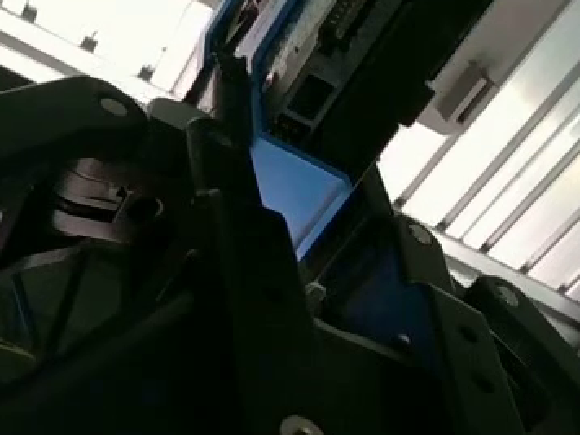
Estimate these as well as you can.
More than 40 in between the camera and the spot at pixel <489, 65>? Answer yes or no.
No.
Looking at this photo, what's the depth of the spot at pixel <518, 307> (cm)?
Depth: 12.0 cm.
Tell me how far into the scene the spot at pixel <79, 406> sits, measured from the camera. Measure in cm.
6.5 cm from the camera.
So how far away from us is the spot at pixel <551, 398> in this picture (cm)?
10.7 cm or so.
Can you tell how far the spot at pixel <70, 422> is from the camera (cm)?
Approximately 6.3 cm.
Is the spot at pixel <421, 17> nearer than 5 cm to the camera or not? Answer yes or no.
No.
